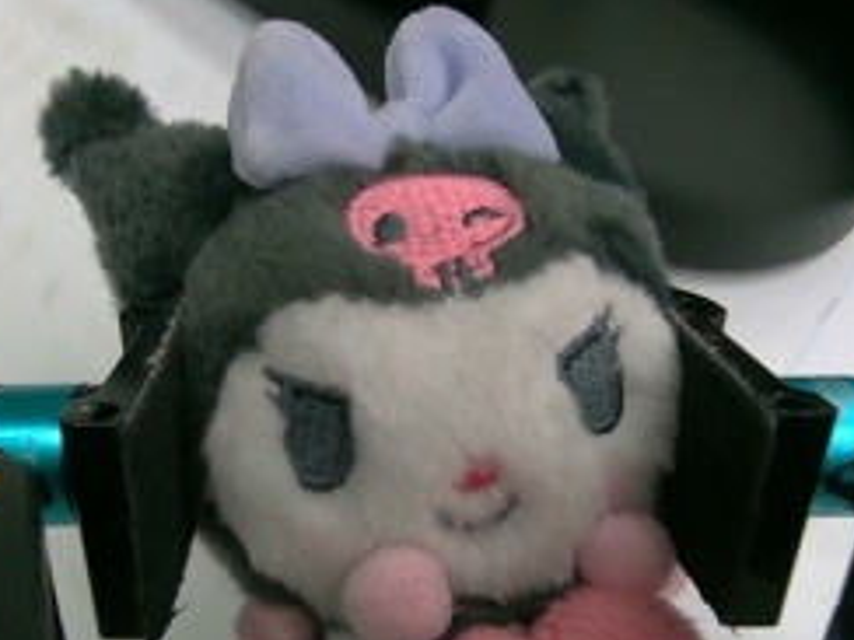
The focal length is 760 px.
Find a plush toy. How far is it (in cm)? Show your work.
Location: (397, 250)
Edge pixels: (204, 508), (676, 364)
Span in the image = sqrt((676 - 204)^2 + (508 - 364)^2) = 493 px
True span: about 5.9 cm
Depth = focal length * true span / span in the image = 760 * 5.9 / 493 = 9.1 cm
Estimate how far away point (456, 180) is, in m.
0.093
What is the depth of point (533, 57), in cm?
25.5
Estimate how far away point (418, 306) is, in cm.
8.4
